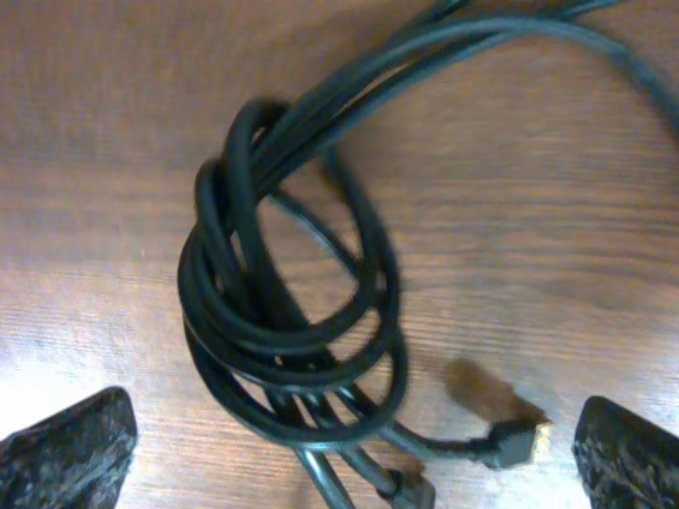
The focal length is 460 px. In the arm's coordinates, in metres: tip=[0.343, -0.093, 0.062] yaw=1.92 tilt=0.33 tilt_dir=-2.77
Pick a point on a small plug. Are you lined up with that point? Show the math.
Small plug: pixel (409, 487)
Going straight down, the gripper lands at: (363, 327)
Offset right in the image ~ 0.017 m
Offset up in the image ~ -0.056 m
Image right, in the arm's axes = (cos(yaw), sin(yaw)) = (cos(1.92), sin(1.92)) = (-0.342, 0.940)
Image up, in the arm's axes = (-sin(yaw), cos(yaw)) = (-0.940, -0.342)
Move = offset right * image right + offset up * image up = 0.017 * (-0.342, 0.940) + (-0.056) * (-0.940, -0.342) = (0.047, 0.035) m
New position = tip + move = (0.343, -0.093) + (0.047, 0.035) = (0.390, -0.058) m
Distance to move = sqrt(0.047**2 + 0.035**2) = 0.059 m
Lined up (within 0.02 m)? 0.059 >= 0.02, so no
